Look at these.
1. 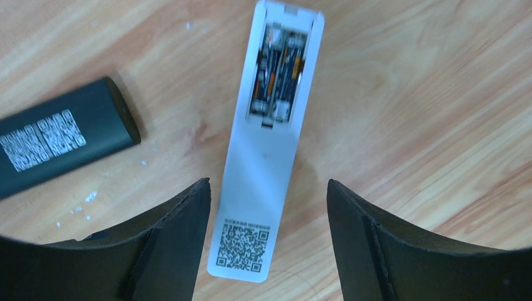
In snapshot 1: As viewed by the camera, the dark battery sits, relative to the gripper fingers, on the left.
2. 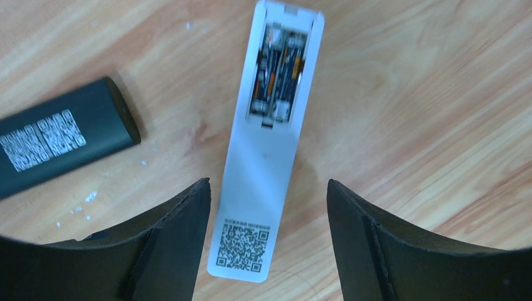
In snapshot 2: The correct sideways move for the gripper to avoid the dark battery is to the right.
